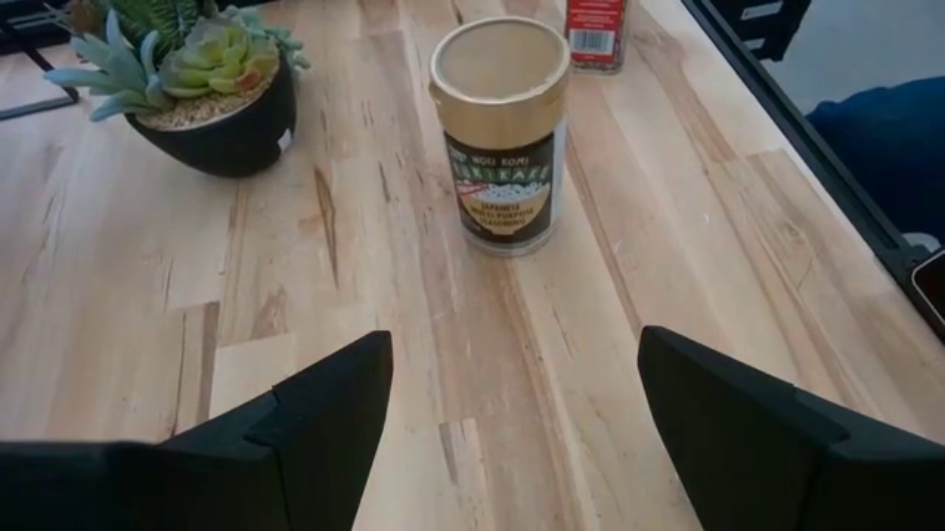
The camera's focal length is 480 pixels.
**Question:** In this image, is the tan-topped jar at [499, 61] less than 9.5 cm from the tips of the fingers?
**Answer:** No

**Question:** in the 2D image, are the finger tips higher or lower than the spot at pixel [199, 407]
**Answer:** In the 2D image, the finger tips appear higher than the spot at pixel [199, 407].

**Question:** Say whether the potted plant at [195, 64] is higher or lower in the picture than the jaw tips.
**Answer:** In the picture, the potted plant at [195, 64] appears higher than the jaw tips.

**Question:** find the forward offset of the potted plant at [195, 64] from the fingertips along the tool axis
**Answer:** Something like 20.0 cm.

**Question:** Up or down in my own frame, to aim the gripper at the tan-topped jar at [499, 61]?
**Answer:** It's up in the gripper's frame.

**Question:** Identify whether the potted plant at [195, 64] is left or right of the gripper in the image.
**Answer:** Should be left.

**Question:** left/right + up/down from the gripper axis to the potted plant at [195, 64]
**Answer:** It's 17.2 cm to the left and 7.4 cm up.

